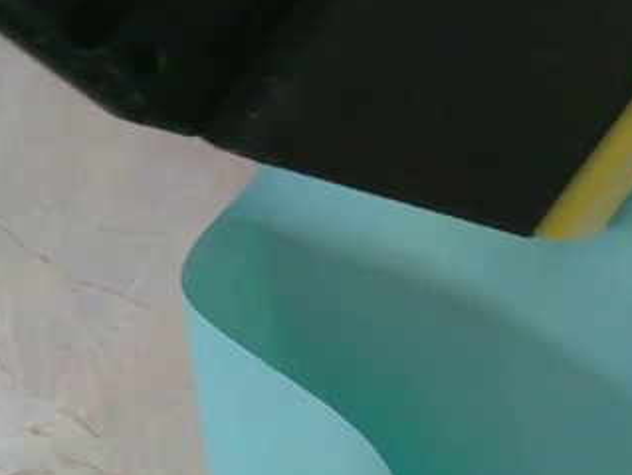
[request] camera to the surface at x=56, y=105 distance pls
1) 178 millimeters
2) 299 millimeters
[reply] 1) 178 millimeters
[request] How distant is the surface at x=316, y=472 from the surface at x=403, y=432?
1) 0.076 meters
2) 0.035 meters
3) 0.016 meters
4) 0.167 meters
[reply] 3) 0.016 meters
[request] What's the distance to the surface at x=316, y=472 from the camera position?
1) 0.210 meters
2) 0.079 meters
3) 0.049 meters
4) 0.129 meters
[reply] 4) 0.129 meters
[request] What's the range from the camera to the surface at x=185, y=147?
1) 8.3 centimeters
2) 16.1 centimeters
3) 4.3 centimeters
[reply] 2) 16.1 centimeters
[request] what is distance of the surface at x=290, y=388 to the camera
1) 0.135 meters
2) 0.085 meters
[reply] 1) 0.135 meters
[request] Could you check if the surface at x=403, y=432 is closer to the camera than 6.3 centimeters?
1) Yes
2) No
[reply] 2) No
